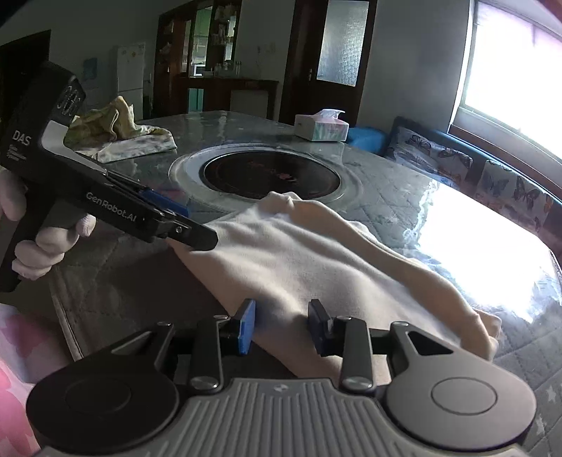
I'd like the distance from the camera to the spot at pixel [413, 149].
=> 62.2 in
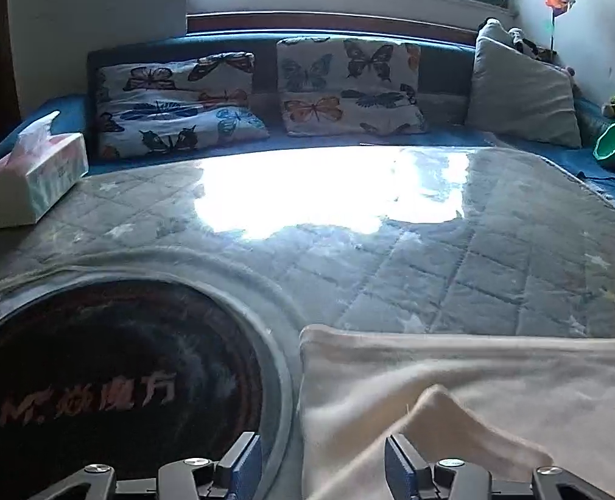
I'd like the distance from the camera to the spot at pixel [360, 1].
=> 93.8 in
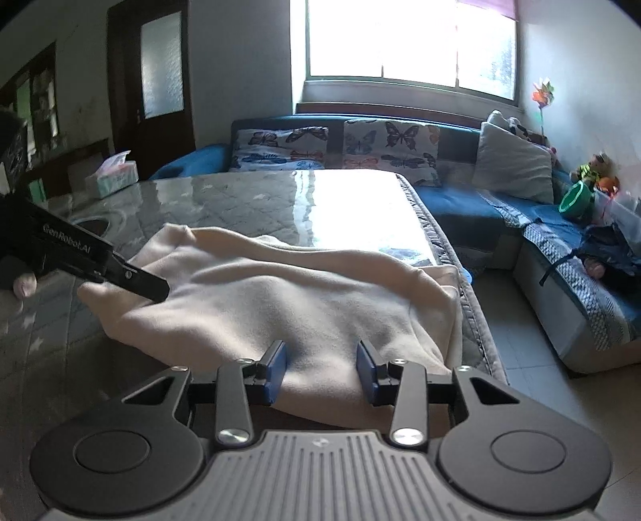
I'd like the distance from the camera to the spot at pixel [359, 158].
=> 68.0 in
